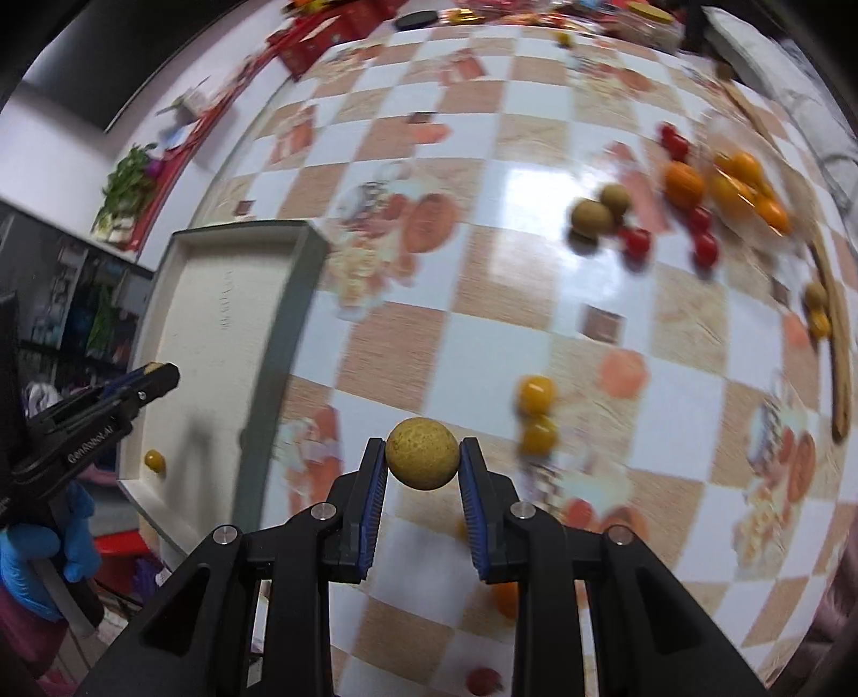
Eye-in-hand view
Estimate the yellow-green fruit @ x=421, y=453's real width, not how big it looks in the image.
[a] 1.2 centimetres
[b] 2.6 centimetres
Answer: b
I want to know how far the yellow-green fruit @ x=421, y=453 is from the camera.
[a] 5.0 centimetres
[b] 10.9 centimetres
Answer: b
